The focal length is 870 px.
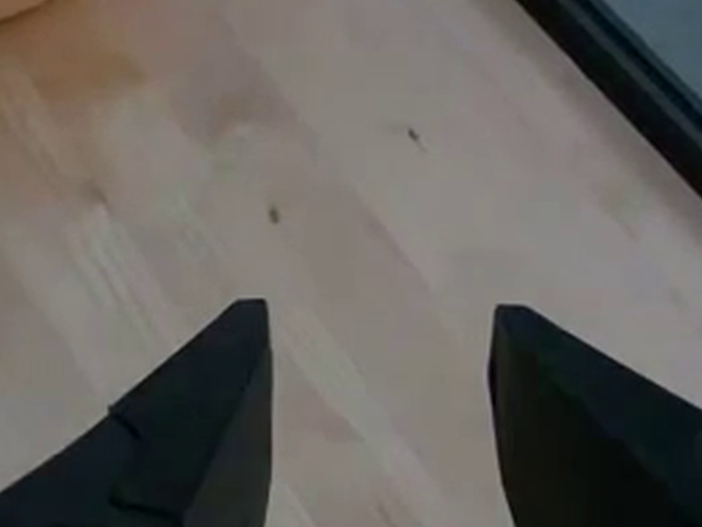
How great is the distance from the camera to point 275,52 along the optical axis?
37.9cm

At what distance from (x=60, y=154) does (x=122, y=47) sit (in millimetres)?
59

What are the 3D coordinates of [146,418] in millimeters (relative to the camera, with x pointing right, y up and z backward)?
(-18, -13, -75)

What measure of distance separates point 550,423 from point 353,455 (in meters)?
0.232

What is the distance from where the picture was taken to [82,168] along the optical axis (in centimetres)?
34.0

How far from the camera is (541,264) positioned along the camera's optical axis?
0.357 m

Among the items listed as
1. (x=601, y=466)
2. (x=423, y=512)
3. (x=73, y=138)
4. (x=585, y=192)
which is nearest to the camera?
(x=601, y=466)

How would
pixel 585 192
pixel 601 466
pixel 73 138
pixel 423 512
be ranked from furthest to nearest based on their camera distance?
pixel 585 192, pixel 73 138, pixel 423 512, pixel 601 466

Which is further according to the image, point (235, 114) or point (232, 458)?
point (235, 114)

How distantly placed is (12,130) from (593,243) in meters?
0.240

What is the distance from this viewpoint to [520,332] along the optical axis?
3.87 inches

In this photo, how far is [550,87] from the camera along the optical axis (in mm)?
396

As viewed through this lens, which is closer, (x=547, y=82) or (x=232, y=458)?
(x=232, y=458)

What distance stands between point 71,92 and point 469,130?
16.9 centimetres

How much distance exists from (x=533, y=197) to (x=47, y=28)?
22.0 cm

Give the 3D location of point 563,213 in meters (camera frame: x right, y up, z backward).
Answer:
(0.087, 0.021, -0.369)

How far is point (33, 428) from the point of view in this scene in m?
0.296

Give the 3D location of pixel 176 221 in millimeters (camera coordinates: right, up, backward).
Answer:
(-69, 17, -337)

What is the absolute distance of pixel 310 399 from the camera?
31.8 centimetres

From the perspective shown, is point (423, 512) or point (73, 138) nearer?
point (423, 512)

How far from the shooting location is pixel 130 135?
34.9 cm

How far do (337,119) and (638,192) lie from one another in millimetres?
132

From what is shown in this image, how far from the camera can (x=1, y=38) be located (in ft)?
1.173
